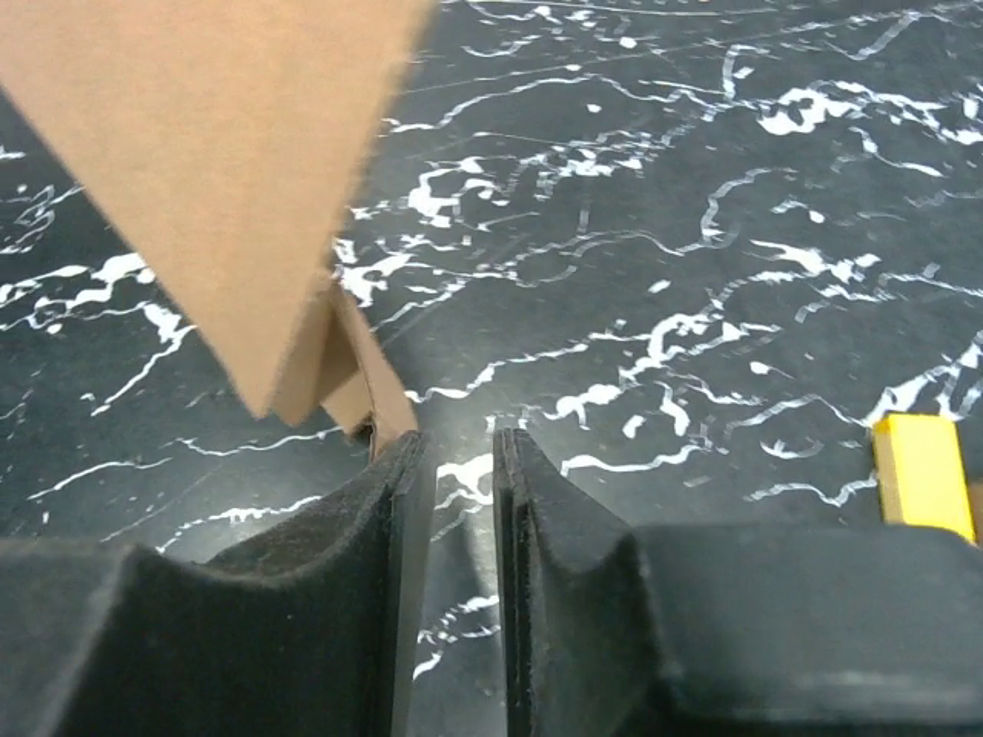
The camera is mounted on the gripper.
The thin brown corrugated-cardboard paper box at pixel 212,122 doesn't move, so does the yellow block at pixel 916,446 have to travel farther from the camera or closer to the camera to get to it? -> closer
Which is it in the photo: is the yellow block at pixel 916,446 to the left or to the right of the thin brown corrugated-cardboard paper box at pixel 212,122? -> right
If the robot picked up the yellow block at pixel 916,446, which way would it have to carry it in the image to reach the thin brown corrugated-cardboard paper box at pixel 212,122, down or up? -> up
